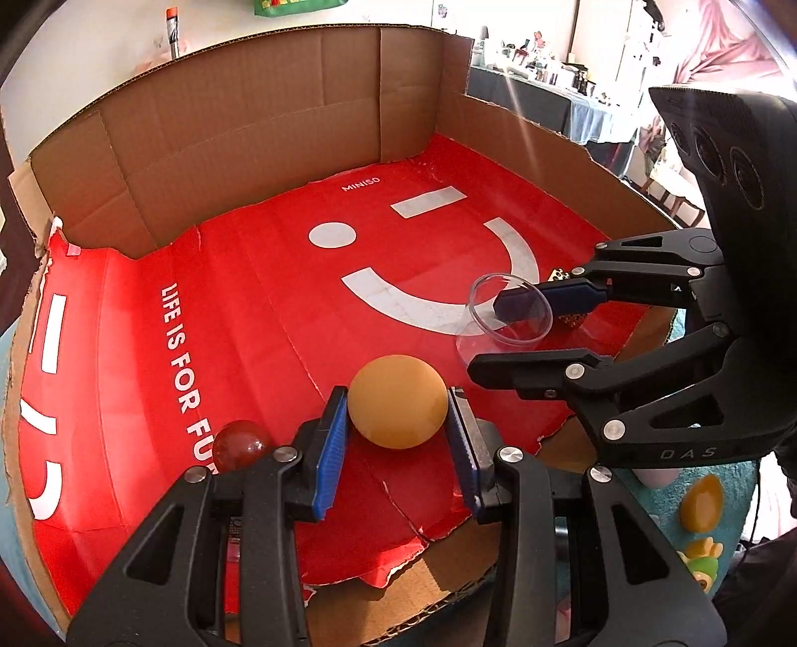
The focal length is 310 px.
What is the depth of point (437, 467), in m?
0.112
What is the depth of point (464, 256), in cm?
19.4
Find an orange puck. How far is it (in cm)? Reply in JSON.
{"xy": [397, 401], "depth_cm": 10.9}
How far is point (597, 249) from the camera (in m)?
0.140
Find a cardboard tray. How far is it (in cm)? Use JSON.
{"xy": [249, 125], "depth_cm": 17.2}
